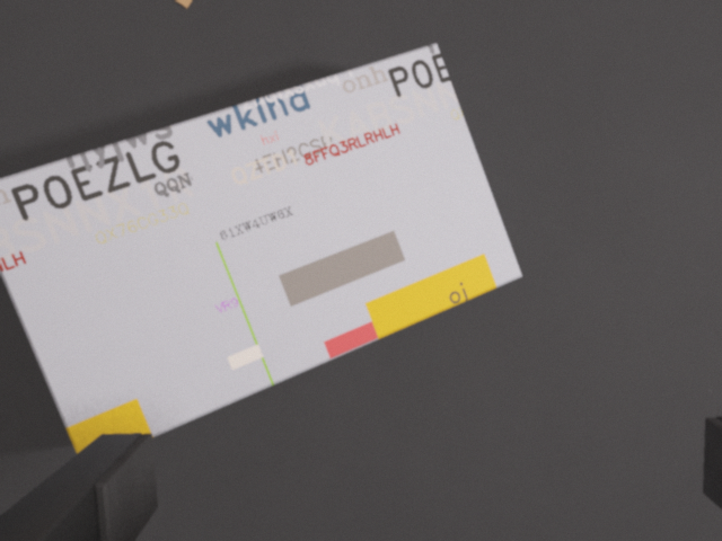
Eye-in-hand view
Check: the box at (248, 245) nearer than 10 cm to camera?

nope

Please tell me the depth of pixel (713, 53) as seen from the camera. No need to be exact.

Approximately 27 cm.

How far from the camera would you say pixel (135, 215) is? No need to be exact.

Maybe 17 cm.

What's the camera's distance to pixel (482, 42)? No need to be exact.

Maybe 24 cm.

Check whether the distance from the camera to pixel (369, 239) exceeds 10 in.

nope

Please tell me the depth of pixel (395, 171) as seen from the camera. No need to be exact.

Depth: 19 cm.

